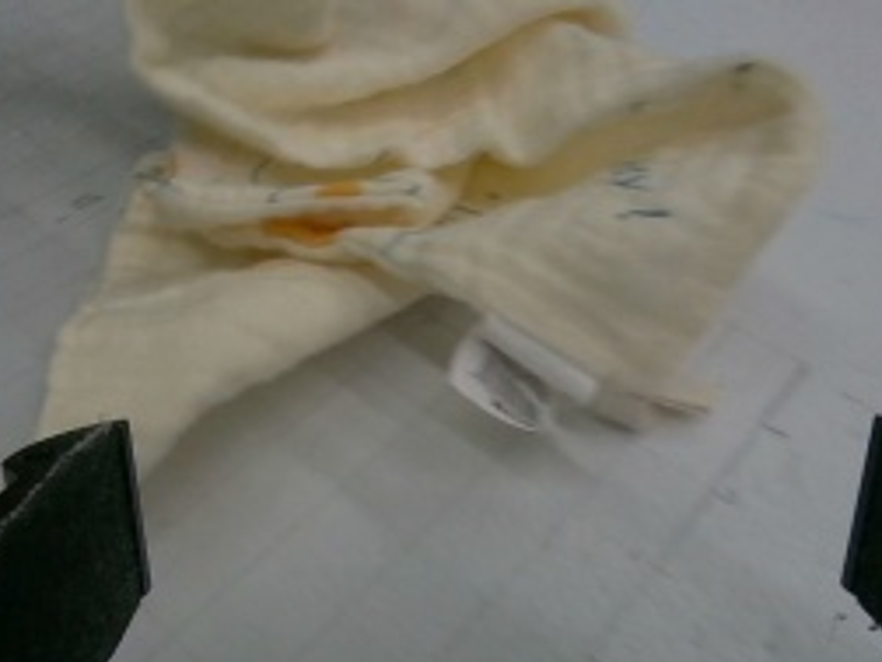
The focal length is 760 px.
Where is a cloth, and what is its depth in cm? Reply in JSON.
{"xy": [442, 159], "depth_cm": 18.5}
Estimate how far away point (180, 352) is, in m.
0.15
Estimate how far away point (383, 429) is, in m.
0.17
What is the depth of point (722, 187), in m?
0.14
